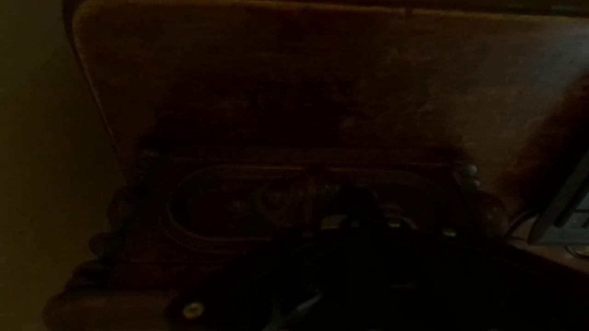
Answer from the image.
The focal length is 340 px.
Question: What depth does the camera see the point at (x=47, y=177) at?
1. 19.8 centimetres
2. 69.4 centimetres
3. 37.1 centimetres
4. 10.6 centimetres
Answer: 3

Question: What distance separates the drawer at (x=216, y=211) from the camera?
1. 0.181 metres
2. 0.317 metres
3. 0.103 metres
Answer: 1

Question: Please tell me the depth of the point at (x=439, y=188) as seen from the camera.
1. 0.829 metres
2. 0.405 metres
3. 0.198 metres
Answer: 3

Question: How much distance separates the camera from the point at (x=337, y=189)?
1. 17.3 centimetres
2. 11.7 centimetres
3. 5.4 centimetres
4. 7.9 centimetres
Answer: 1

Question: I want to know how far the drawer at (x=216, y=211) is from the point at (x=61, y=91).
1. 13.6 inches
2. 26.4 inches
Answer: 1

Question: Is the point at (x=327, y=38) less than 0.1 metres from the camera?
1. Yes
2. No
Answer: 2

